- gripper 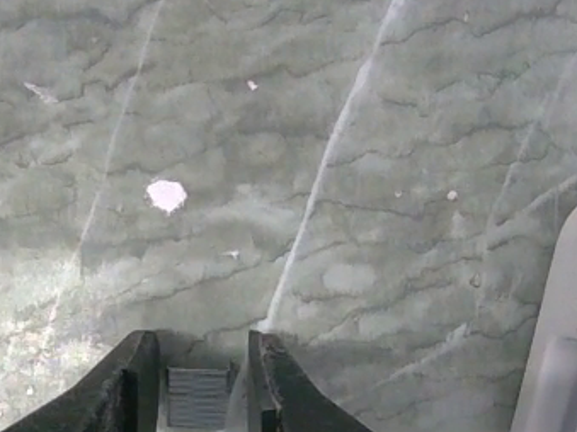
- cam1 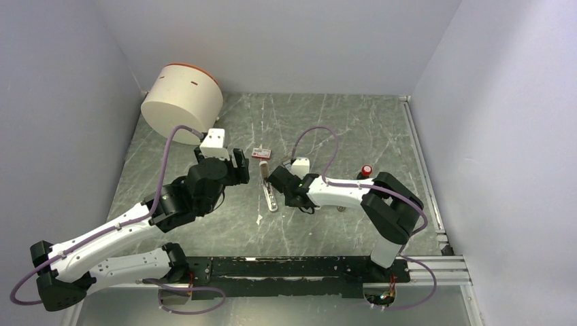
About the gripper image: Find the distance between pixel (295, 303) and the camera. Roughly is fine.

approx. 15 cm

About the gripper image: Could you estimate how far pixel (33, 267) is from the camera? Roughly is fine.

approx. 14 cm

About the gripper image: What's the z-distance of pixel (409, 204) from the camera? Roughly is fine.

approx. 15 cm

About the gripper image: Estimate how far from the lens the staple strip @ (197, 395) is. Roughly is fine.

approx. 15 cm

